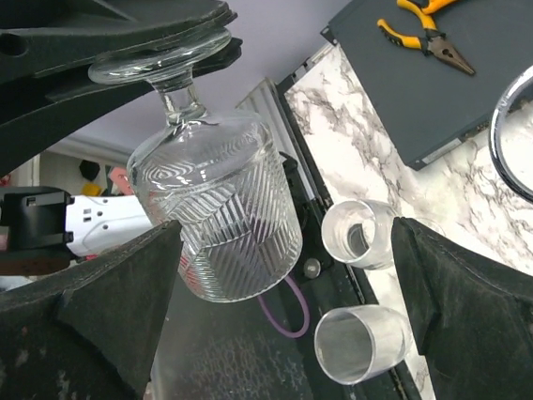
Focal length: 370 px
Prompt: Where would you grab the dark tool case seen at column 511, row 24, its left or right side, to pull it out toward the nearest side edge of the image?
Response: right

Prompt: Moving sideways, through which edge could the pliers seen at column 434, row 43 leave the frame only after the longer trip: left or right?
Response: left

